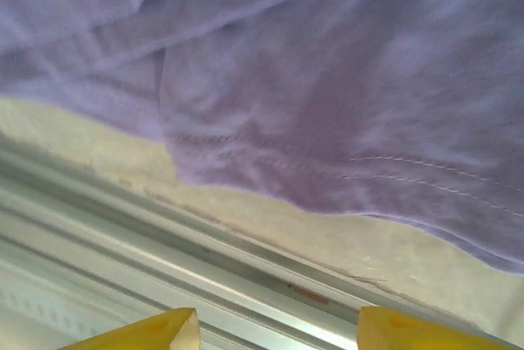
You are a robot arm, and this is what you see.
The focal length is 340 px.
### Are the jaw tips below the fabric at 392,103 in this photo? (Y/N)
Y.

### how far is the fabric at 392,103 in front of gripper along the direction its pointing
34 millimetres in the pointing direction.

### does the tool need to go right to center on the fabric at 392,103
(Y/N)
Y

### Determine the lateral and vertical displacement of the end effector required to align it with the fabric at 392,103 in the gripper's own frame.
Move the gripper 34 millimetres right and 53 millimetres up.

